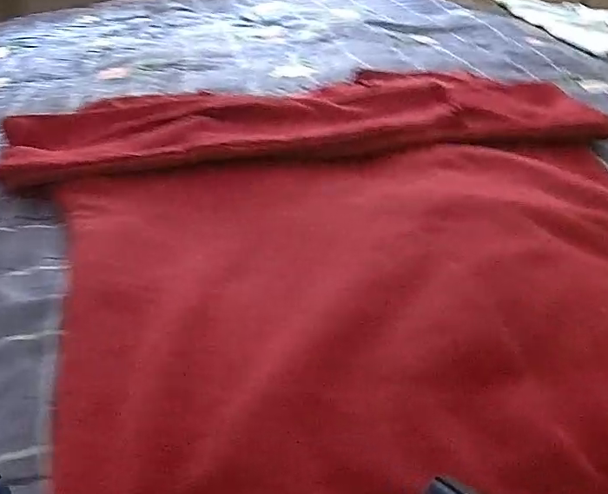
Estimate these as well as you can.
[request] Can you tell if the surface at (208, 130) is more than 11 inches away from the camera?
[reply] yes
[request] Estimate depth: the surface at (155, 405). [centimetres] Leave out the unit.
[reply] 23.0
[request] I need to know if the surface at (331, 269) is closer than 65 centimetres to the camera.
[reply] yes
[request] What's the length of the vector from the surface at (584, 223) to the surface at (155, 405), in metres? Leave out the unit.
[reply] 0.249
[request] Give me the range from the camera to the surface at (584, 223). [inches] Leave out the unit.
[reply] 13.3
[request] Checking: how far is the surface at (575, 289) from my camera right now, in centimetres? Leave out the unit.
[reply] 29.2
